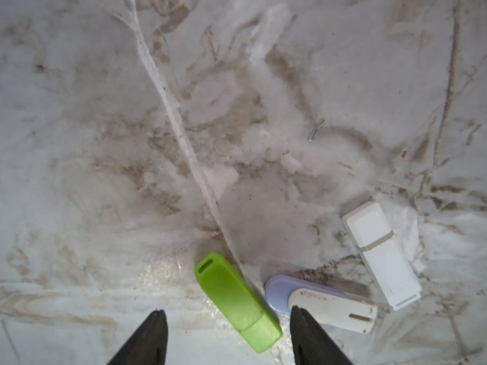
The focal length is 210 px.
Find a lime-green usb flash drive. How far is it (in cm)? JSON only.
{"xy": [223, 284], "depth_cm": 11.3}
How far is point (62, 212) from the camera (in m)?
0.12
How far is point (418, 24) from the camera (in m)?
0.10
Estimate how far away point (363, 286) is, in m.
0.12
